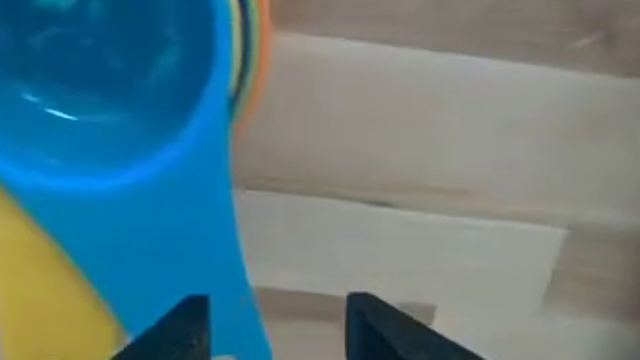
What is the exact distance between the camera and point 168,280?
0.470ft

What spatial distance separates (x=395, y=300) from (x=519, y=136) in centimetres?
7.1

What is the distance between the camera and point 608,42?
212 mm

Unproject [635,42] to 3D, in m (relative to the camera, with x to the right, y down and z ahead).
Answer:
(0.098, -0.043, 0.214)

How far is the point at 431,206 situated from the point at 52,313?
13.1 centimetres

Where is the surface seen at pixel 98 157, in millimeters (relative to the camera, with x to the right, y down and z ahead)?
(-49, -5, 133)

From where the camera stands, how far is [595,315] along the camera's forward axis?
24.7cm

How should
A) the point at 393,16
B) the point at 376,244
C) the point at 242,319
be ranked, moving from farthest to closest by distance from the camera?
1. the point at 376,244
2. the point at 393,16
3. the point at 242,319

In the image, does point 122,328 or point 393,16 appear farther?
point 393,16

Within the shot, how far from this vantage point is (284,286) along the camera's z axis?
22.2cm

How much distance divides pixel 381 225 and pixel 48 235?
0.121 metres

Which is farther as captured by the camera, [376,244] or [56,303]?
[376,244]

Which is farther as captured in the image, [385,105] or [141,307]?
[385,105]

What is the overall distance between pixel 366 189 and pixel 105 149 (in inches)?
4.05

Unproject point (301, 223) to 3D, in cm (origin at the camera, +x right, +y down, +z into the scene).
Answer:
(-0.7, 1.5, 21.5)

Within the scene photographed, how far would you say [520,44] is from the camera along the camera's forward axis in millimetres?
208

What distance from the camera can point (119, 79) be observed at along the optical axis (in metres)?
0.140

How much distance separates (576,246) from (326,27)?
0.395 feet

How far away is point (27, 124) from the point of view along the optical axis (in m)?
0.132

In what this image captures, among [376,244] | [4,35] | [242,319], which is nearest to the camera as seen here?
[4,35]

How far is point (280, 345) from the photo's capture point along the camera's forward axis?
23.0cm

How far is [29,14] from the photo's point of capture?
0.130m
